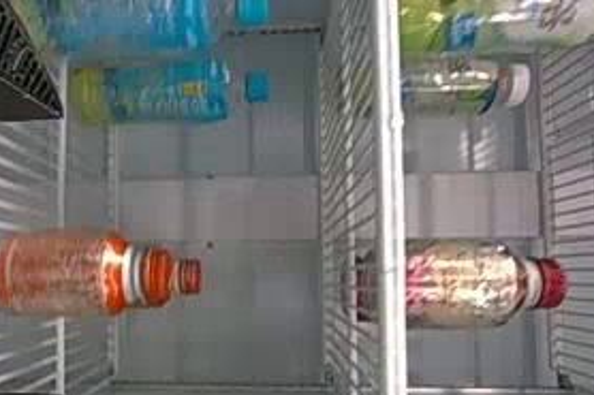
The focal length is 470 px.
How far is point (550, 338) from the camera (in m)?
0.571
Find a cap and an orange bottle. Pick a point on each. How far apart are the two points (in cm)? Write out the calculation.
Cap: at (255, 80), depth ≈ 47.7 cm
Orange bottle: at (65, 272), depth ≈ 32.9 cm
Offset in the image plane ≈ 23.9 cm
Depth offset = 47.7 - 32.9 = 14.8 cm
Distance = √(offset in the image plane² + depth offset²) = √(23.9² + 14.8²) = 28.1 cm
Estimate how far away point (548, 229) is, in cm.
57.6
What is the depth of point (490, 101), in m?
0.452
